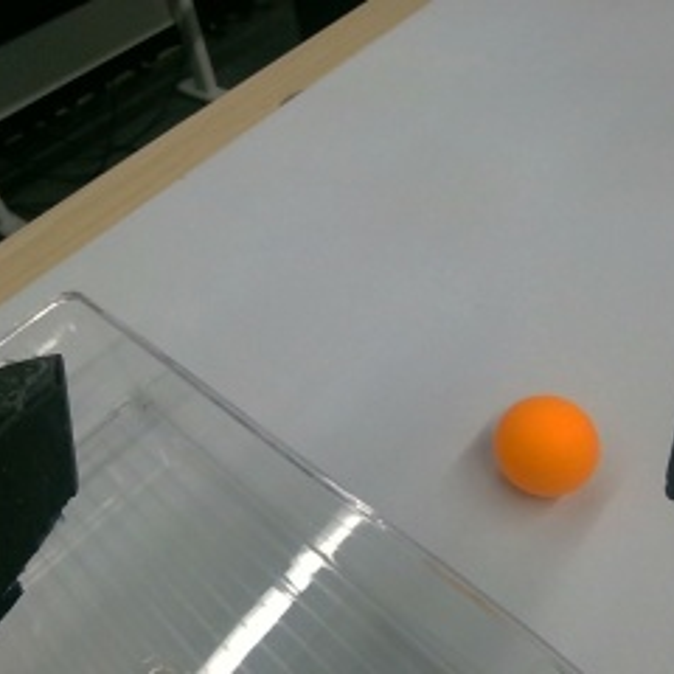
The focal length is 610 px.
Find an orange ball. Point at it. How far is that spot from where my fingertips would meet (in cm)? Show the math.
Where the fingertips would meet: at (369, 377), depth ≈ 11.4 cm
Orange ball: at (546, 436), depth ≈ 23.6 cm
Forward = object depth − fingertip depth = 23.6 − 11.4 = 12.2 cm
Right of the fingertips ≈ 7.9 cm
Down from the fingertips ≈ 3.1 cm
Straight-line distance = √(forward² + right² + down²) = √(12.2² + 7.9² + 3.1²) = 14.9 cm
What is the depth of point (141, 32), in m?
1.751
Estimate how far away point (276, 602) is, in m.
0.244
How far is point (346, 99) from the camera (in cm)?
49.5
